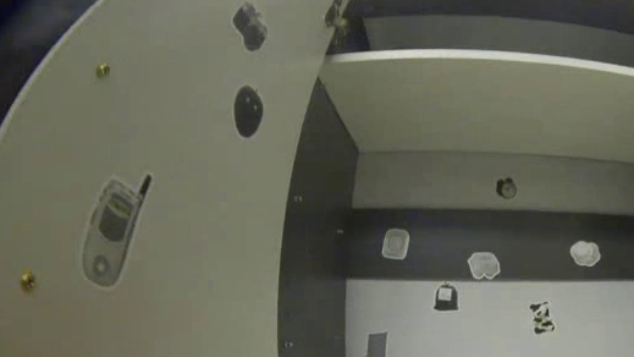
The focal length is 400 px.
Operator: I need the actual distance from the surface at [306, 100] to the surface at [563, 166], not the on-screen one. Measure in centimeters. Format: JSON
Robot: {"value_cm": 42.0}
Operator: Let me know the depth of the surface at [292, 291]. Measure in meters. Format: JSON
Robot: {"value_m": 0.387}
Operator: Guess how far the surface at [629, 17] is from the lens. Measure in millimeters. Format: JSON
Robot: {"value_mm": 398}
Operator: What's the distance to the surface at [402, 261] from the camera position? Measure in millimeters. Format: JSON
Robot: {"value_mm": 556}
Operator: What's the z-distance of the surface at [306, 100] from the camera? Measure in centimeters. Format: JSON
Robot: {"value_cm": 38.6}
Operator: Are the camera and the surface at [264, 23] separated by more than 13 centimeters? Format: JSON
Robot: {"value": true}
